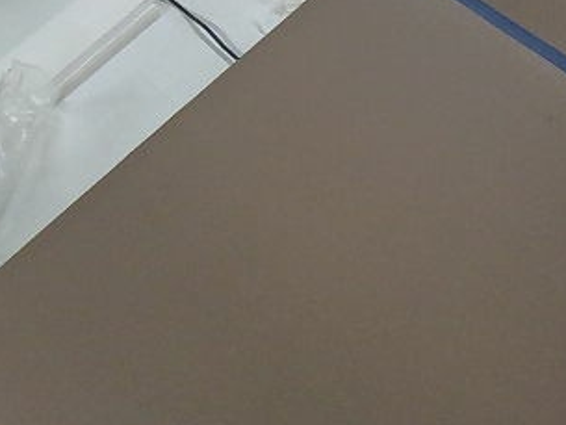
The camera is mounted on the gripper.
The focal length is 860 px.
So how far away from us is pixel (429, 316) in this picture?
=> The depth of pixel (429, 316) is 0.488m.
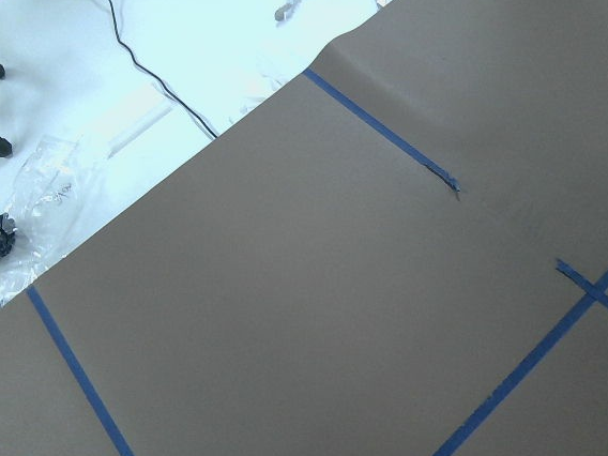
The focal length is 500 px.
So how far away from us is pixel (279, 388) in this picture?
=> The depth of pixel (279, 388) is 0.451m.
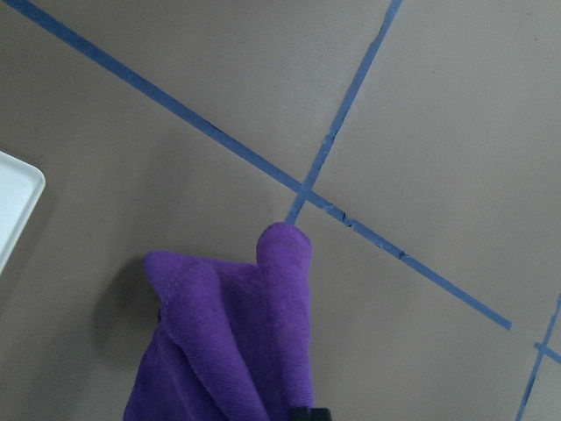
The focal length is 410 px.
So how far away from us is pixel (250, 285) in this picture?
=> The depth of pixel (250, 285) is 0.255m.
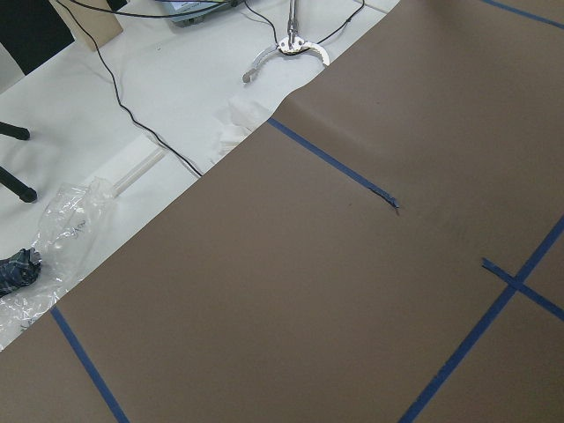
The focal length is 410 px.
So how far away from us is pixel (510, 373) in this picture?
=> The depth of pixel (510, 373) is 0.405m.
